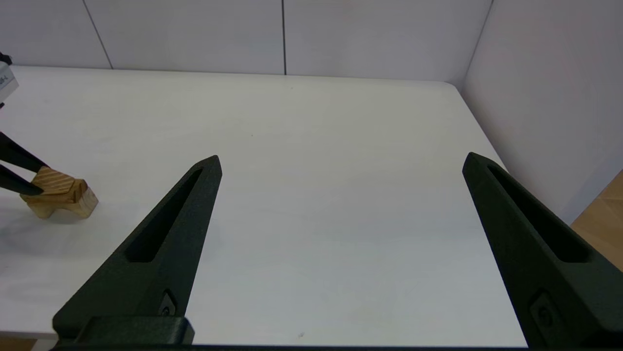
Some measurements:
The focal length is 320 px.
The segment joining the surface at (347, 324) and the arch at (72, 204) has a length of 34.1 centimetres.
Between the surface at (535, 101) and the surface at (347, 324), the greater distance from the camera belongs to the surface at (535, 101).
A string stretched from the surface at (535, 101) to the surface at (397, 250) would measure 32.8 centimetres.
Relative to the surface at (591, 327), the surface at (363, 175) is further back by 39.6 centimetres.
When the surface at (126, 109) and the arch at (72, 204) are compared by distance to the camera, the closer is the arch at (72, 204).
The surface at (423, 107) is at a depth of 61.6 centimetres.
